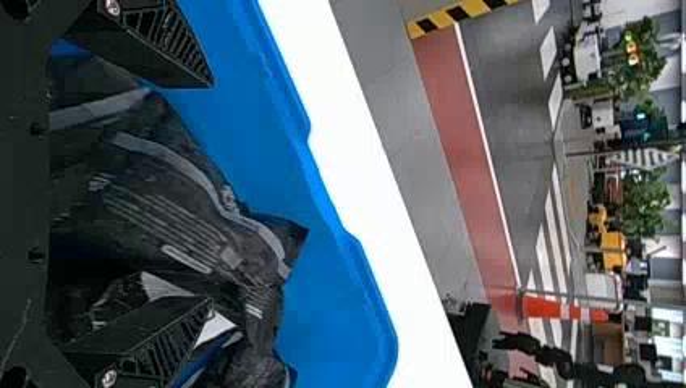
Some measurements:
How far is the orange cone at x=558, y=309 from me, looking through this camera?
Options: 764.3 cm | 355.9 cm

355.9 cm

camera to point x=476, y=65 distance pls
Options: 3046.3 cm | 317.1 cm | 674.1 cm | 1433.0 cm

317.1 cm

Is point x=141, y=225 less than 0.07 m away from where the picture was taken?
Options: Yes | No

No

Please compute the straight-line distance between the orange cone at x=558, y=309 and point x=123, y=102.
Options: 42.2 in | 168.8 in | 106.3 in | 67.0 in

168.8 in

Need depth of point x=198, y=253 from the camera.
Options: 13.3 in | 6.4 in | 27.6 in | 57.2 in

6.4 in

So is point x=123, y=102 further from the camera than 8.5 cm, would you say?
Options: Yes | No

Yes

